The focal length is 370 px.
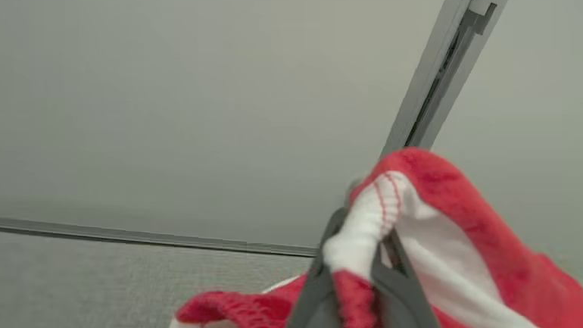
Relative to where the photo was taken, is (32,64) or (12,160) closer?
(32,64)

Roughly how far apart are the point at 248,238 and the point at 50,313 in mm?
433

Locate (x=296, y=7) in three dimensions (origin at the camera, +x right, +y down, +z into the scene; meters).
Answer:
(0.007, -0.166, 0.413)

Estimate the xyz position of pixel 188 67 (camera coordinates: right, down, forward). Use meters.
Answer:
(-0.111, -0.106, 0.451)

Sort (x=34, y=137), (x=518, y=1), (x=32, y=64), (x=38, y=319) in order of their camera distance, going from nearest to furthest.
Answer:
1. (x=38, y=319)
2. (x=518, y=1)
3. (x=32, y=64)
4. (x=34, y=137)

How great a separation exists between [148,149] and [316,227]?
26.4 centimetres

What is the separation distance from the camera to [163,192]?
552 mm

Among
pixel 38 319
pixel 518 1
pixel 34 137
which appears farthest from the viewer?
pixel 34 137

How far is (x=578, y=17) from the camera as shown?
0.402 meters

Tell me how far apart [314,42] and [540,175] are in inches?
16.66

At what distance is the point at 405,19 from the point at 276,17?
0.143 metres

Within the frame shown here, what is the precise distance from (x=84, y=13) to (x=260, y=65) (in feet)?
0.570

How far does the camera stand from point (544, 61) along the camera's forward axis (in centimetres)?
43.5

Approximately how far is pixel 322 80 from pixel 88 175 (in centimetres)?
32.6

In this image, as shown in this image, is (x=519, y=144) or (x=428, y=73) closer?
(x=428, y=73)

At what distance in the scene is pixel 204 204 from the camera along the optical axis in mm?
569

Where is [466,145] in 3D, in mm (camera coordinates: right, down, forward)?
(253, -28, 512)

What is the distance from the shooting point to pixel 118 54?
44.3 cm

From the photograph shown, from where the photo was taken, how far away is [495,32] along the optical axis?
41.8cm

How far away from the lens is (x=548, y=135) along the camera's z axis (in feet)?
1.643

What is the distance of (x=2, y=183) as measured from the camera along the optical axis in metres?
0.538

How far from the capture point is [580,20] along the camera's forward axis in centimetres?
40.4
